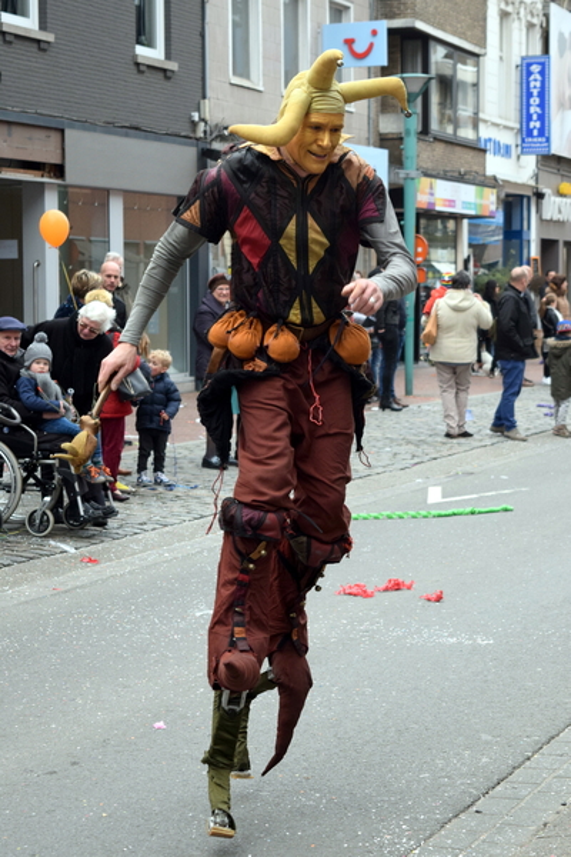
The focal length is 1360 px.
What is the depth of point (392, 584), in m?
7.422
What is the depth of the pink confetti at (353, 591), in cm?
730.5
